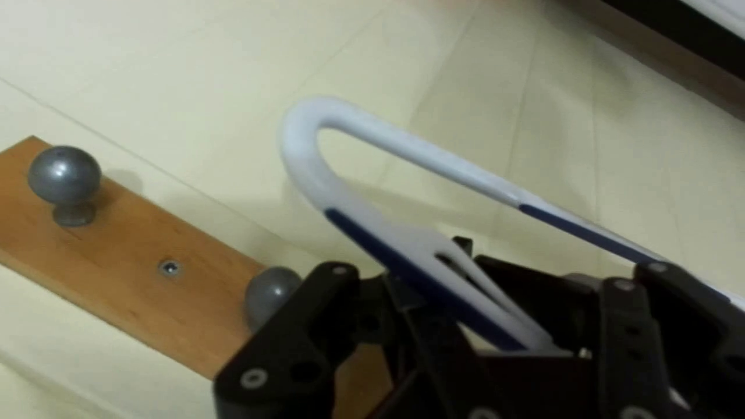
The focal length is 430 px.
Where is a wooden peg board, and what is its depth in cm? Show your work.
Position in the image: (94, 262)
Opposite edges: (87, 310), (148, 202)
Size in pixels = sqrt((148 - 87)^2 + (310 - 202)^2) = 124 px
Physical size ≈ 4.5 cm
Distance = focal length * physical size / size in pixels = 430 * 4.5 / 124 = 15.6 cm
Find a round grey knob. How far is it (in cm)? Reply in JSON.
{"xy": [66, 169], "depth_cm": 13.9}
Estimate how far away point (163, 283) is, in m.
0.156
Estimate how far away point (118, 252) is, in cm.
15.7
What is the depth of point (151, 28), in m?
0.302
